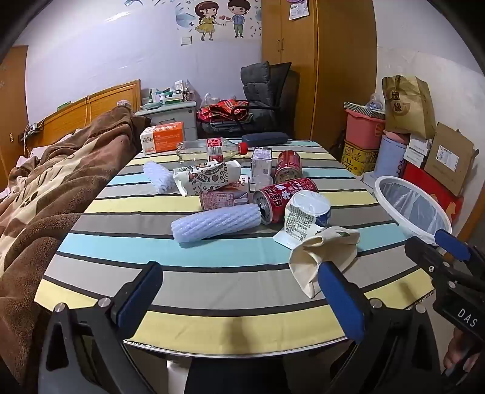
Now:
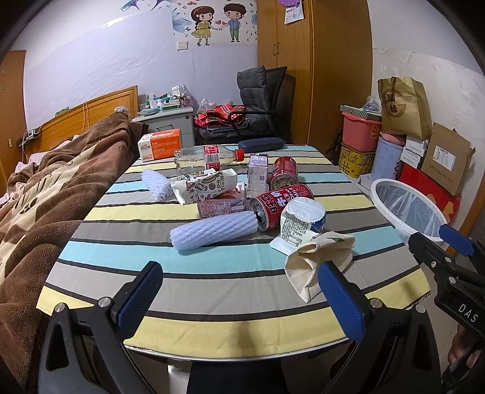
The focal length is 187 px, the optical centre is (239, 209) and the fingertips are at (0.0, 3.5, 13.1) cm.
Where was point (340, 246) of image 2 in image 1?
[346, 241]
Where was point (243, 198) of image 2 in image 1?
[246, 191]
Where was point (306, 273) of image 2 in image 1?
[310, 268]
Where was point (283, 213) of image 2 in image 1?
[288, 206]
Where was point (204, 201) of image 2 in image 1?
[207, 193]
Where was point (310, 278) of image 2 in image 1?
[314, 272]
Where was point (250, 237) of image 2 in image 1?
[254, 230]
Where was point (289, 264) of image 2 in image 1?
[294, 258]
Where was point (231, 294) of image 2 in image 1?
[233, 288]
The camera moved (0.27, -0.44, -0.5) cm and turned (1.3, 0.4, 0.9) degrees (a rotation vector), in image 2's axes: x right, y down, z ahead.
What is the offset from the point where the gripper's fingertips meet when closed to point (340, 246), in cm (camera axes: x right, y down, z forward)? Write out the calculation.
In image 1: (346, 241)
Lens distortion: too large to triangulate
Depth ≈ 18.5 cm
Right of the camera ≈ 11.3 cm
Down from the camera ≈ 4.2 cm
From the fingertips = (right, down, depth) − fingertips = (11.3, 4.2, 18.5) − (0.0, 3.5, 13.1) = (11.3, 0.7, 5.4) cm
Is that point where the fingertips would close? no
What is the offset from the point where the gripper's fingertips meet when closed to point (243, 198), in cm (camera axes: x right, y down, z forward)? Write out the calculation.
In image 1: (246, 191)
Lens distortion: small
Corrected for the turn = (246, 191) rotated by (-1.3, -0.4, -0.9) degrees = (244, 195)
Parallax in y = 195 − 198 = -3 px, too small to triangulate
Depth ≈ 26.7 cm
Right of the camera = (x − centre x) × depth / focal length = (243 − 239) × 26.7 / 187 = 0.6 cm
Down from the camera = (y − centre y) × depth / focal length = (198 − 209) × 26.7 / 187 = -1.6 cm
From the fingertips = (right, down, depth) − fingertips = (0.6, -1.6, 26.7) − (0.0, 3.5, 13.1) = (0.6, -5.1, 13.6) cm
Is that point where the fingertips would close? no
